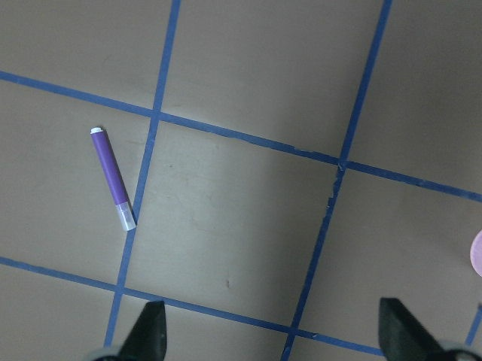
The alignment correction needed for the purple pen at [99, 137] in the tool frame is 19.0 cm left and 8.1 cm up.
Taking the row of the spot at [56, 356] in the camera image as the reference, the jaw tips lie above it.
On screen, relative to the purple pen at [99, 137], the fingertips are lower.
